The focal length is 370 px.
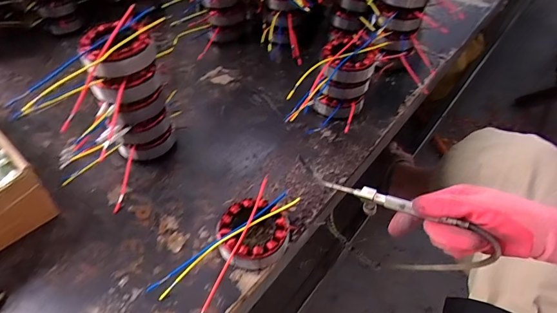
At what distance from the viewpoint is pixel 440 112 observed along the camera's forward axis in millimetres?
1405

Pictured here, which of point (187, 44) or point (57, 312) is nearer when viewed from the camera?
point (57, 312)

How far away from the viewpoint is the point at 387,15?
63.9 centimetres

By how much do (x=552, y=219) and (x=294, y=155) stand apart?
1.114ft

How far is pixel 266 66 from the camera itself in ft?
2.436

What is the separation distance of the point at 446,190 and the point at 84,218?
17.87 inches

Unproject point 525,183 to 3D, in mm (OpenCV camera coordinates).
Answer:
(368, 40, 545)

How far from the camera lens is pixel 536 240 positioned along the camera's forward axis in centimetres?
32.4

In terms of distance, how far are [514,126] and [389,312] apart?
937 mm

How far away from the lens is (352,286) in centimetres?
96.3

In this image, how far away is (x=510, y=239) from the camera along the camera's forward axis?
0.331m

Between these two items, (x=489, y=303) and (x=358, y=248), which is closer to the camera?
(x=489, y=303)

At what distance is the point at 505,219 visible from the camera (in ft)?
1.055

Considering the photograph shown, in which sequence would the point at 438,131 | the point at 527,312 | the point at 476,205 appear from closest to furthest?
the point at 476,205 < the point at 527,312 < the point at 438,131

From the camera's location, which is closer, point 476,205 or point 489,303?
point 476,205

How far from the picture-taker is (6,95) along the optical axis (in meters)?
0.675

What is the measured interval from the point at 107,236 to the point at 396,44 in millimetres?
564

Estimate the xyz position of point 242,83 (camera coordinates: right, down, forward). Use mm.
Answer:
(-69, -141, 707)

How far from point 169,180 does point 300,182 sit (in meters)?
0.192

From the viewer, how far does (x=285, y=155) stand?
581 mm

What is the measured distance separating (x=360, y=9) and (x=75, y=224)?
0.605m

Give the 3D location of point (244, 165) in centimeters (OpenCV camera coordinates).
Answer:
(-5.3, 1.4, 56.6)

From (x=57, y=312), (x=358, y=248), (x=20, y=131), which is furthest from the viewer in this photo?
(x=358, y=248)
